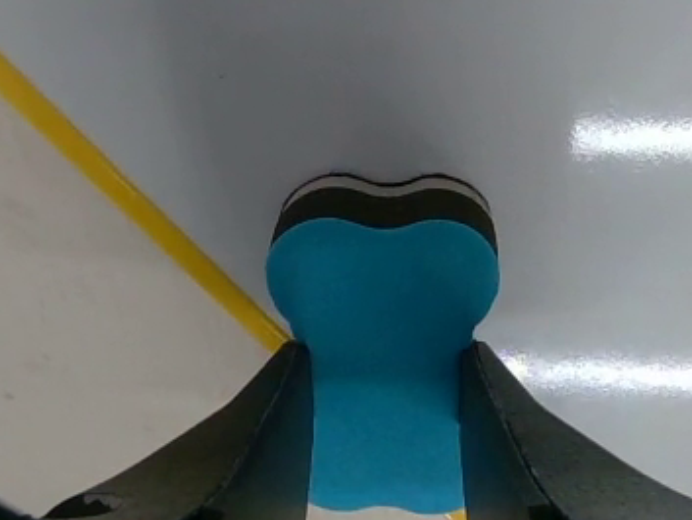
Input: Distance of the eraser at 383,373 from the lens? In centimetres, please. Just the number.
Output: 14.1
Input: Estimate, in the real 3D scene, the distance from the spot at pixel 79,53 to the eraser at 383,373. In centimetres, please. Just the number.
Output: 8.0
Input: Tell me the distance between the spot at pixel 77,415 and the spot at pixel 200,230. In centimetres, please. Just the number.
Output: 6.7
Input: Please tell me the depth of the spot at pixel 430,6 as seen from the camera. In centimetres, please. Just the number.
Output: 12.7
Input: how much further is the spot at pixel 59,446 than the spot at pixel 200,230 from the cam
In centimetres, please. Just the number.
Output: 4.3
